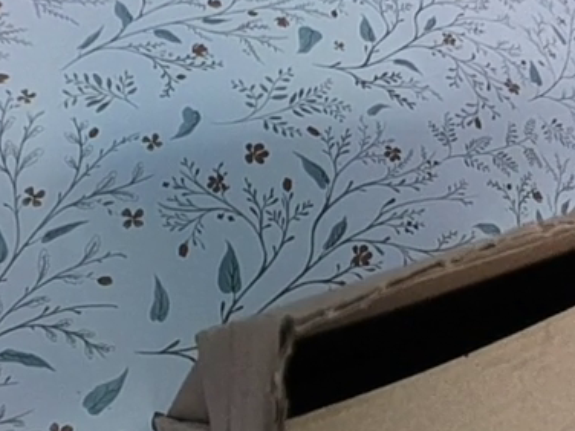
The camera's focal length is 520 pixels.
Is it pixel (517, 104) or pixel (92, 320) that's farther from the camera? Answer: pixel (517, 104)
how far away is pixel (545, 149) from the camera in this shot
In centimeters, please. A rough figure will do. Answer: 44
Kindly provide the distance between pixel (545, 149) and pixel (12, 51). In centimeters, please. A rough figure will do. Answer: 45
